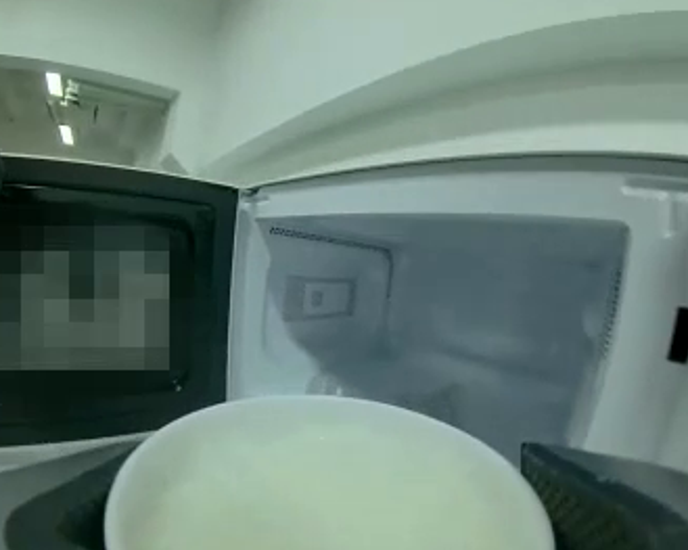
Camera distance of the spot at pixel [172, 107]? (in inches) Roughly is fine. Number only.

82

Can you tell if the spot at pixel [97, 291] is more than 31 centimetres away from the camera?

No

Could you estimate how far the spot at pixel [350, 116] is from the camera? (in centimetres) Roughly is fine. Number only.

106

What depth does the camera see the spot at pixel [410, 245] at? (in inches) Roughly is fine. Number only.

18

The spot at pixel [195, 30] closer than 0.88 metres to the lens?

No

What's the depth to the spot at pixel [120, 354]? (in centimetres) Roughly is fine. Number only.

23

